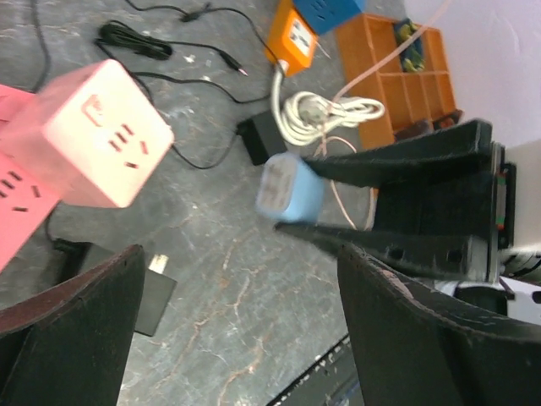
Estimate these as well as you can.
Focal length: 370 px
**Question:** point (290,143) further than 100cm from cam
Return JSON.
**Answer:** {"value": false}

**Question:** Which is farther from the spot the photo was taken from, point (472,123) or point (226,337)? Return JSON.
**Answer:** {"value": "point (226,337)"}

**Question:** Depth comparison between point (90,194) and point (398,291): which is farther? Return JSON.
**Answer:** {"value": "point (90,194)"}

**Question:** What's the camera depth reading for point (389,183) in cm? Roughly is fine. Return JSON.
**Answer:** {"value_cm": 27}

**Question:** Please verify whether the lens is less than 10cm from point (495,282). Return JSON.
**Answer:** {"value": false}

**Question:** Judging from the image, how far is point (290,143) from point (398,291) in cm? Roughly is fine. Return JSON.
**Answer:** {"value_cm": 35}

